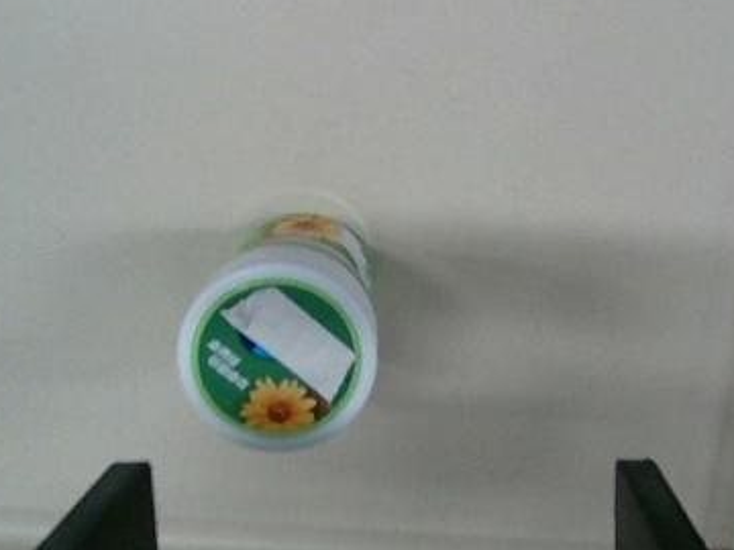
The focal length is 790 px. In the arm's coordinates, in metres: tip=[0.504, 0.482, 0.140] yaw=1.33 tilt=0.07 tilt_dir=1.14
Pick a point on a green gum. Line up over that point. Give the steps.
Green gum: pixel (280, 349)
Where the gripper would land: (386, 283)
Gap right in the picture ≈ -0.029 m
Gap up in the picture ≈ 0.004 m
Picture right, in the arm's axes = (cos(yaw), sin(yaw)) = (cos(1.33), sin(1.33)) = (0.238, 0.971)
Picture up, in the arm's axes = (-sin(yaw), cos(yaw)) = (-0.971, 0.238)
Move = gap right × picture right + gap up × picture up = -0.029 × (0.238, 0.971) + 0.004 × (-0.971, 0.238) = (-0.011, -0.027) m
Goal = tip + move = (0.504, 0.482) + (-0.011, -0.027) = (0.493, 0.455) m
Length of the move = √((-0.011)² + (-0.027)²) = 0.029 m
Lined up before moving (within 0.02 m)? 0.029 ≥ 0.02, so no
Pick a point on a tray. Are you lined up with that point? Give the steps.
Tray: pixel (631, 115)
Where the gripper would land: (386, 283)
Gap right in the picture ≈ 0.094 m
Gap up in the picture ≈ 0.061 m
Picture right, in the arm's axes = (cos(yaw), sin(yaw)) = (cos(1.33), sin(1.33)) = (0.238, 0.971)
Picture up, in the arm's axes = (-sin(yaw), cos(yaw)) = (-0.971, 0.238)
Move = gap right × picture right + gap up × picture up = 0.094 × (0.238, 0.971) + 0.061 × (-0.971, 0.238) = (-0.037, 0.106) m
Goal = tip + move = (0.504, 0.482) + (-0.037, 0.106) = (0.467, 0.588) m
Length of the move = √((-0.037)² + 0.106²) = 0.112 m
Lined up (within 0.02 m)? 0.112 ≥ 0.02, so no
